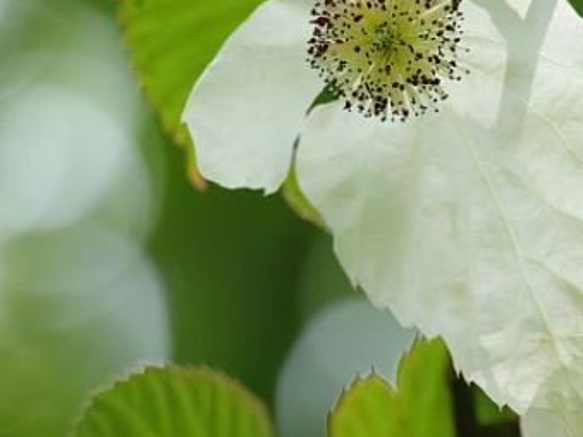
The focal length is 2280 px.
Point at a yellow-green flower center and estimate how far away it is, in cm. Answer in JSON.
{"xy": [387, 40], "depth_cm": 44.3}
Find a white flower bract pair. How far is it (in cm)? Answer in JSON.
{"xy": [432, 128], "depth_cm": 41.5}
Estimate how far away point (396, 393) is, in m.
0.467
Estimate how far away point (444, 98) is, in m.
0.419
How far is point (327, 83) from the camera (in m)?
0.435
